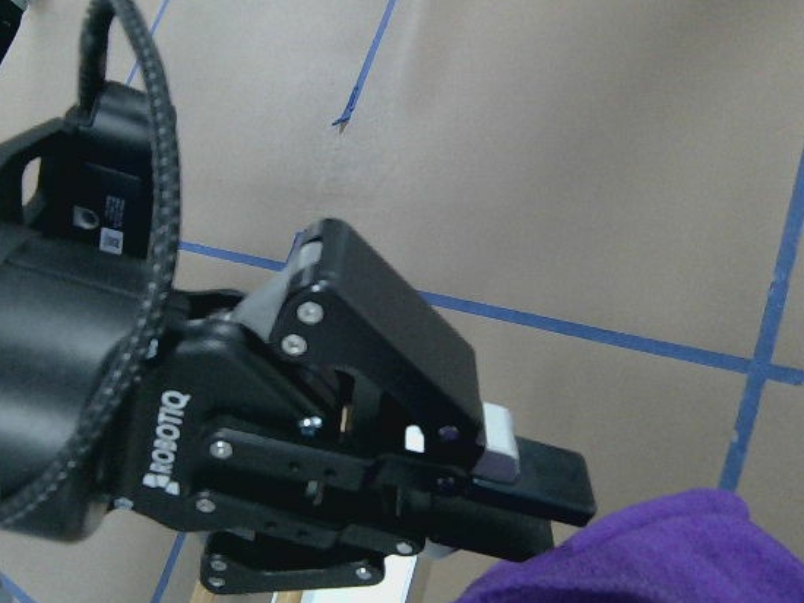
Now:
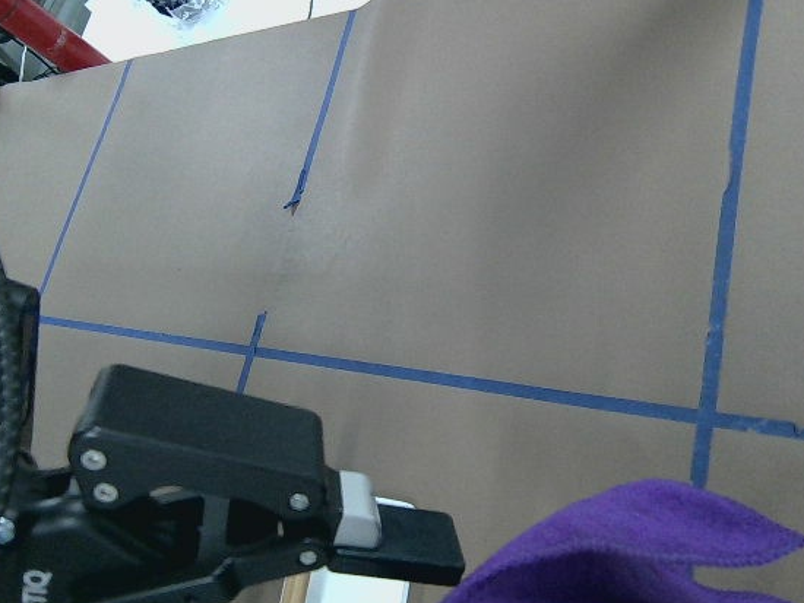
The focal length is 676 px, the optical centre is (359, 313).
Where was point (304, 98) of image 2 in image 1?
[363, 12]
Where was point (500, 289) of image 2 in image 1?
[553, 223]
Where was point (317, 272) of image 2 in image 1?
[362, 193]
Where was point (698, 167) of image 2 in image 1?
[780, 109]
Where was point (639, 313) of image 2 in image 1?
[699, 257]
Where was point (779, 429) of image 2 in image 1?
out of view
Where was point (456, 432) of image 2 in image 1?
[492, 364]
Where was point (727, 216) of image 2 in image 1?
out of view
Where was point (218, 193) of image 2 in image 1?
[264, 106]
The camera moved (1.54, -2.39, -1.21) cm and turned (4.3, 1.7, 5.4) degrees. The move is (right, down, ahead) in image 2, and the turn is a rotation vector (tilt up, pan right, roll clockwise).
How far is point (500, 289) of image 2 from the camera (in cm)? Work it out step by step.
Same point in image 1: (553, 223)
Lens distortion: small
Corrected for the turn = (553, 223) rotated by (-4.3, -1.7, -5.4) degrees = (523, 258)
Parallax in y = 258 − 289 = -31 px
Pixels from centre = 258 − 313 = -55 px
Depth = (focal length × move down − pixels from centre × move ahead) ÷ parallax = (676 × (-2.39) − (-55) × (-1.21)) ÷ (-31) = (-1615.64 − 66.55) ÷ (-31) = -1682.19 ÷ (-31) = 54.3 cm
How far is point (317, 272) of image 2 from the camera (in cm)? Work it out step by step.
Same point in image 1: (362, 193)
Lens distortion: small
Corrected for the turn = (362, 193) rotated by (-4.3, -1.7, -5.4) degrees = (333, 246)
Parallax in y = 246 − 272 = -26 px
Pixels from centre = 246 − 313 = -67 px
Depth = (focal length × move down − pixels from centre × move ahead) ÷ parallax = (676 × (-2.39) − (-67) × (-1.21)) ÷ (-26) = (-1615.64 − 81.07) ÷ (-26) = -1696.71 ÷ (-26) = 65.3 cm
